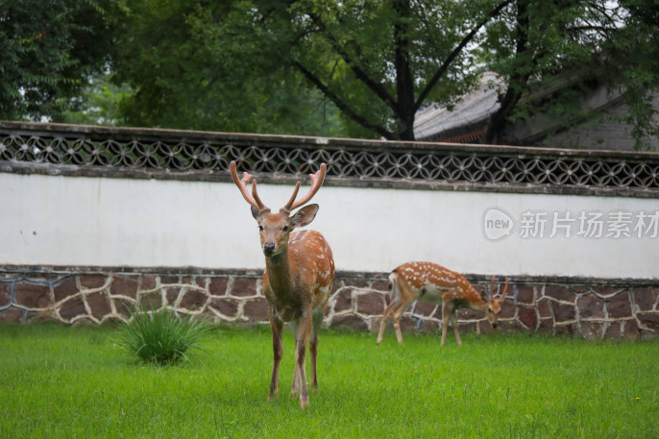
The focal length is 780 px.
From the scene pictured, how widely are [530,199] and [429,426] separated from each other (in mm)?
6983

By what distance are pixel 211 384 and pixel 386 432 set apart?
230 cm

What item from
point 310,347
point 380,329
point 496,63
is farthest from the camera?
point 496,63

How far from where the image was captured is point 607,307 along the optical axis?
12.1 m

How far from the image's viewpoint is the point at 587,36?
15.1 m

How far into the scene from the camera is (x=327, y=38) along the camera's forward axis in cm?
1538

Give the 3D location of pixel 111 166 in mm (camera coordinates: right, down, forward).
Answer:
(-3160, -767, 11293)

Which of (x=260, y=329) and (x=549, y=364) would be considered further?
(x=260, y=329)

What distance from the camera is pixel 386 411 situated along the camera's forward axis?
626 cm

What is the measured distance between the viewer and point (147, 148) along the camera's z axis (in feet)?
37.5

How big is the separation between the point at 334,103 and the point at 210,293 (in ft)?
25.9

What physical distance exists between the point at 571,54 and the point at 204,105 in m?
7.50

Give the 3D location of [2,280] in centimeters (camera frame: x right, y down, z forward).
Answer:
(-461, 87, 1092)

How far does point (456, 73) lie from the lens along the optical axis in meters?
17.4

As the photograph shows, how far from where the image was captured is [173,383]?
7.34m

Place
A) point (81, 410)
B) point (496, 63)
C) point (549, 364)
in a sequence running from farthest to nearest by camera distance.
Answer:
point (496, 63), point (549, 364), point (81, 410)

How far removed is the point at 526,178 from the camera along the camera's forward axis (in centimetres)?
1214

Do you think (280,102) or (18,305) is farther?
(280,102)

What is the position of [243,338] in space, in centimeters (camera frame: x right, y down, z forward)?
(-120, 166, 1083)

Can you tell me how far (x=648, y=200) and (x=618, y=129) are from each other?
196 inches

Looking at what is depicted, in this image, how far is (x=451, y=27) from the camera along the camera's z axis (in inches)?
610

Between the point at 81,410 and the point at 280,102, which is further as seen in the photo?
the point at 280,102

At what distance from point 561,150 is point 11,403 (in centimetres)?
892
